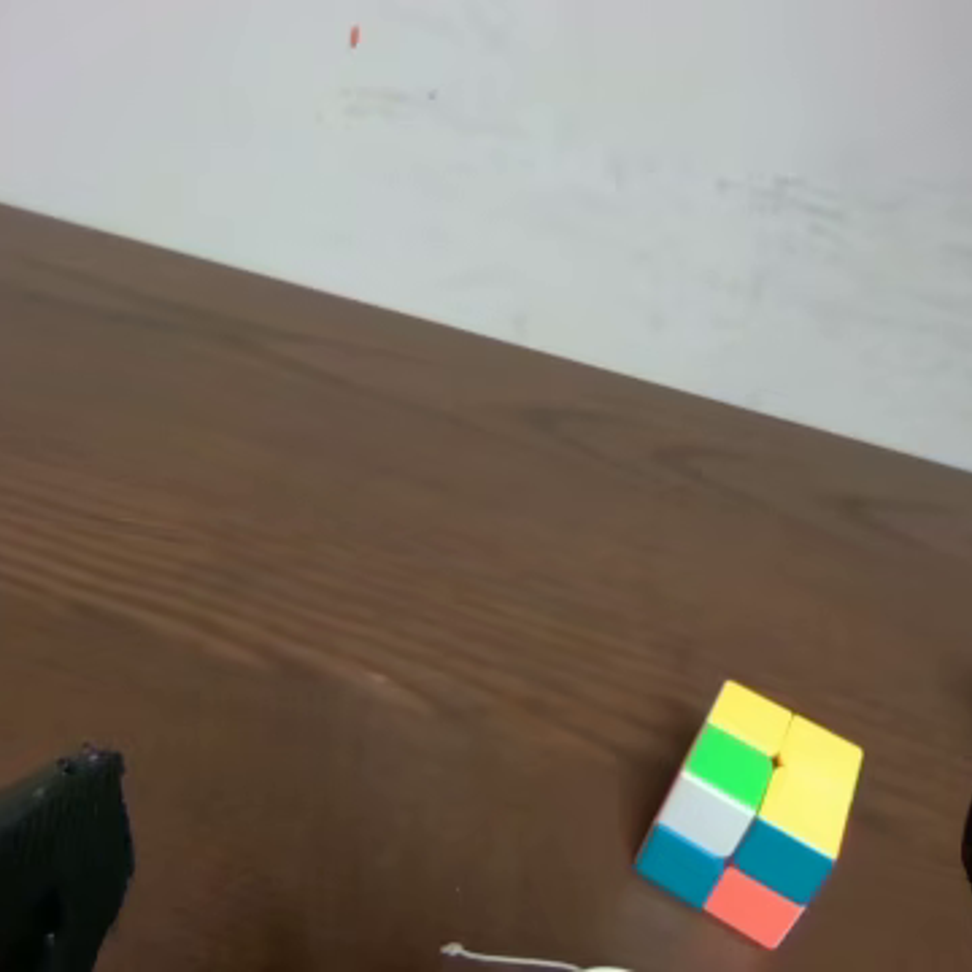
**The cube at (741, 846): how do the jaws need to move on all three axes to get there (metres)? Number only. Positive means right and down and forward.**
0.062, 0.138, 0.116

